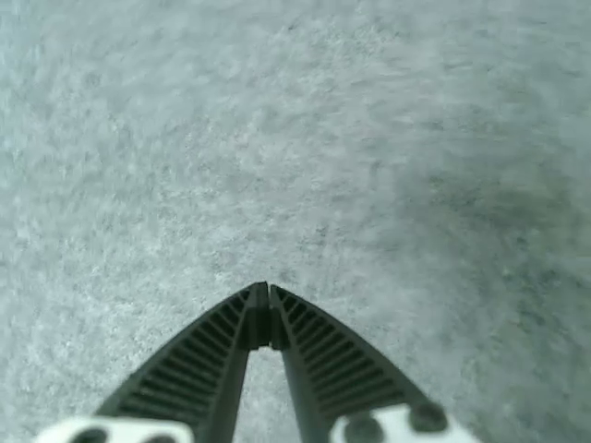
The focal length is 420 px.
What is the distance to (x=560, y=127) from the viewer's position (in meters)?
0.243

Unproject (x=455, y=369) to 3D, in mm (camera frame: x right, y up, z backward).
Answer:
(102, -92, -257)

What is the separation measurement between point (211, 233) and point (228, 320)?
0.145 m

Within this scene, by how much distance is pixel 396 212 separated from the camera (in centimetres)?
24.9

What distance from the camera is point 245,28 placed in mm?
246

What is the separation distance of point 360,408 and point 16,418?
0.288 meters

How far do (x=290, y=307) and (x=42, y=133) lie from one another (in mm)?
216

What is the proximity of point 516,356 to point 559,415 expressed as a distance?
0.150 feet

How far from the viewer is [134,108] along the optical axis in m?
0.252

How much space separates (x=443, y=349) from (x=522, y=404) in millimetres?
58

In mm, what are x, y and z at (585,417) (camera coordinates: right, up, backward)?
(182, -122, -254)

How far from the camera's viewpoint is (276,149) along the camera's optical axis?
0.248m

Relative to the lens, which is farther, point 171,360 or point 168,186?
point 168,186

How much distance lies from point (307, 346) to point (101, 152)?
20.5 cm

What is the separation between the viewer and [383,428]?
7.2 centimetres

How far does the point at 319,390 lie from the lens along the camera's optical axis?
8.8cm

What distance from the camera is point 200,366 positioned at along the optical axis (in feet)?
0.311

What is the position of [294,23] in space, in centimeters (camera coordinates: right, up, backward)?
(0.4, 11.3, -24.5)

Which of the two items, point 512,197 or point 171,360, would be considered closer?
point 171,360

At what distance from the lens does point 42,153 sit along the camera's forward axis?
0.258 metres
